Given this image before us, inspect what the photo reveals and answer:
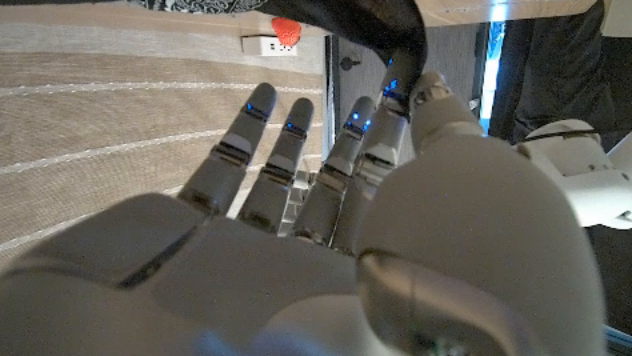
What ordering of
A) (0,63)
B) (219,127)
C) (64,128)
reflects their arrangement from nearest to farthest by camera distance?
(0,63) → (64,128) → (219,127)

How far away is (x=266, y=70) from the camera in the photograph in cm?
87.8

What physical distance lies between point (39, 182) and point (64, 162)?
0.144ft

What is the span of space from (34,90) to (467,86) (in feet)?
6.25

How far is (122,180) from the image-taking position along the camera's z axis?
0.62 m

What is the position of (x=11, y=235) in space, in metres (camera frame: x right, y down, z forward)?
(-0.482, 0.083, 0.516)

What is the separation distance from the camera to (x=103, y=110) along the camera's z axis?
582mm

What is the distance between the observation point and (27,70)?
49.6 centimetres

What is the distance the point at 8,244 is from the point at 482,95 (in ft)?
6.38

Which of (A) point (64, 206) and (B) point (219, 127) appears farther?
(B) point (219, 127)

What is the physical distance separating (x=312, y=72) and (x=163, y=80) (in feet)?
1.67

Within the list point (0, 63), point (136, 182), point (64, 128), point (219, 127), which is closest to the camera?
point (0, 63)

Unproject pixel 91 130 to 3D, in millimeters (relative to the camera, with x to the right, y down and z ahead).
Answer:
(-406, -82, 572)

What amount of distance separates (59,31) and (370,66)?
1.78 m

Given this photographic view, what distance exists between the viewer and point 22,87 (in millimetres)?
495

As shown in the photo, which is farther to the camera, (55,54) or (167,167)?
(167,167)

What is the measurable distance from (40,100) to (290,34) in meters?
0.42

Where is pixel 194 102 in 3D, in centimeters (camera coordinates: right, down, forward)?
(-28.5, -16.7, 71.9)

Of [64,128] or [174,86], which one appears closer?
[64,128]

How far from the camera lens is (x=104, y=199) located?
1.990 feet

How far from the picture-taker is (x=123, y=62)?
0.59 meters

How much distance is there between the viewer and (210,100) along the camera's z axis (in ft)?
2.46

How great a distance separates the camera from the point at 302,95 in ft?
3.29
